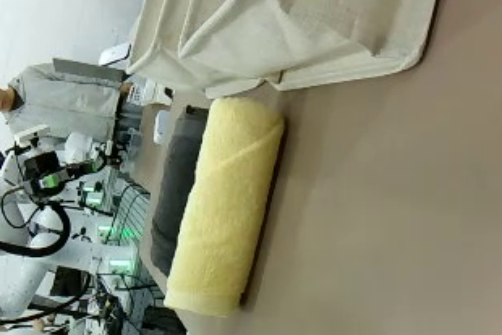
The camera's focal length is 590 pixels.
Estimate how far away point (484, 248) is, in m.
0.288
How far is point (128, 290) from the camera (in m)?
2.157
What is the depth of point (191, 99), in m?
1.037
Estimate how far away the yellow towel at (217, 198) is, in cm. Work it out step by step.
Actual span ≈ 7.6 cm
Endpoints: (191, 192), (266, 211)
Span in the image = √((266 - 191)² + (211 - 192)²) = 77 px
Distance from the camera = focal length · actual span / span in the image = 590 · 7.6 / 77 = 58.2 cm
